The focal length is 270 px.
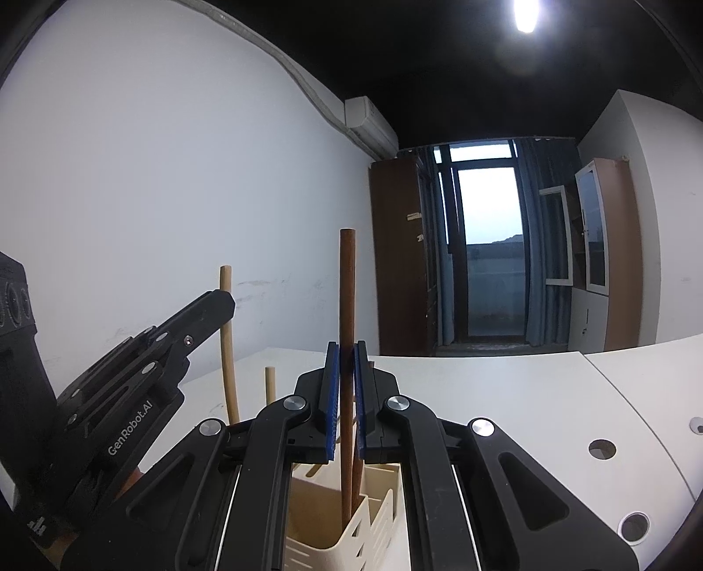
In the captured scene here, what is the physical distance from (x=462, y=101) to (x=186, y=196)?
2348 millimetres

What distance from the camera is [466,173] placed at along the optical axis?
8.576 feet

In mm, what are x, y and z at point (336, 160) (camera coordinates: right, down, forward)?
(-104, -876, 1676)

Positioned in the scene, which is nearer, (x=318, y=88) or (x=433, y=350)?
(x=318, y=88)

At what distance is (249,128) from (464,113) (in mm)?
2085

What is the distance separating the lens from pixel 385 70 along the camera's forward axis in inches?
60.62

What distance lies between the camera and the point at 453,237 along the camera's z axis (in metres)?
2.767

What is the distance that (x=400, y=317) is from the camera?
215.2 cm

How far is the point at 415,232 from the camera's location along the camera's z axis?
202.2 cm

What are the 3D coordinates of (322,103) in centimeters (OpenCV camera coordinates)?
(-18.8, -120.8, 144.7)

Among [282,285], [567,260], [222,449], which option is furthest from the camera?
[567,260]

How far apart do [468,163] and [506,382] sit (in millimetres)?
2789

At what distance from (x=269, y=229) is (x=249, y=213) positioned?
0.133 meters

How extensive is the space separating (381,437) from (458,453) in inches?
0.96

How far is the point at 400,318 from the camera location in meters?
2.148

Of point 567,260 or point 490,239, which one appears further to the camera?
point 490,239

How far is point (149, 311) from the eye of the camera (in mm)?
634

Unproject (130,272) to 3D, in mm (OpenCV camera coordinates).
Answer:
(-630, -51, 577)

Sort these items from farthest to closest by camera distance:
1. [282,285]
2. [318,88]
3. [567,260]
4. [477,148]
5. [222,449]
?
[477,148]
[567,260]
[318,88]
[282,285]
[222,449]

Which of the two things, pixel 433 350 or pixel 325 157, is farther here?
pixel 433 350

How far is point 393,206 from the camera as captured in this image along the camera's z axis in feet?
6.831

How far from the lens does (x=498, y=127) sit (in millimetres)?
2110

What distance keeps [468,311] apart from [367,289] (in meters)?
1.414
